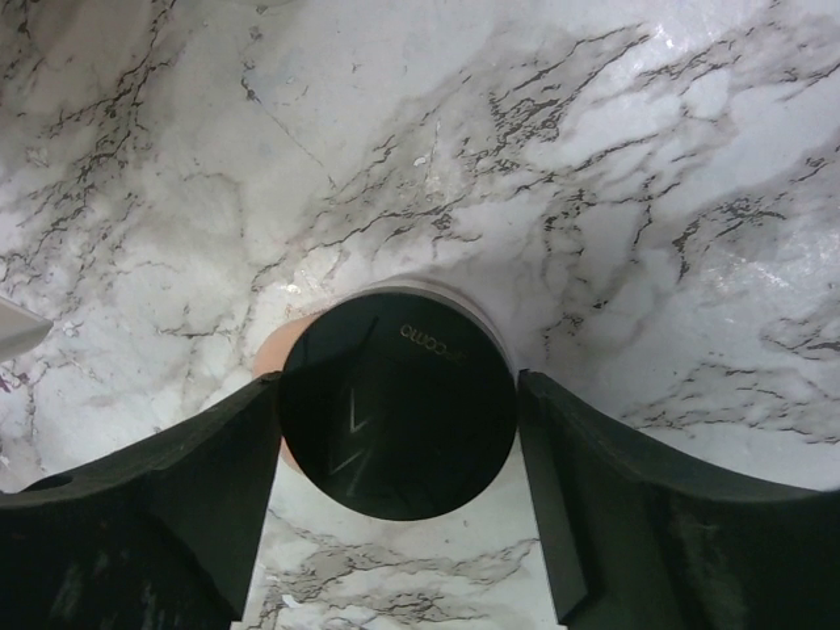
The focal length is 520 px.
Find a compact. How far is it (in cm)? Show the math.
Location: (395, 420)
Endpoints: (344, 300), (454, 510)
Span in the image = √((454 − 344)² + (510 − 300)²) = 237 px
Actual span ≈ 6.2 cm
Distance from the camera = focal length × actual span ÷ span in the image = 520 × 6.2 ÷ 237 = 13.6 cm
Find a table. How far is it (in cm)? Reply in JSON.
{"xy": [591, 158], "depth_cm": 13.1}
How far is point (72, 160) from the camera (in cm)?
18.7
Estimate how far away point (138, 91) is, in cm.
17.0
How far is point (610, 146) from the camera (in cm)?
12.9
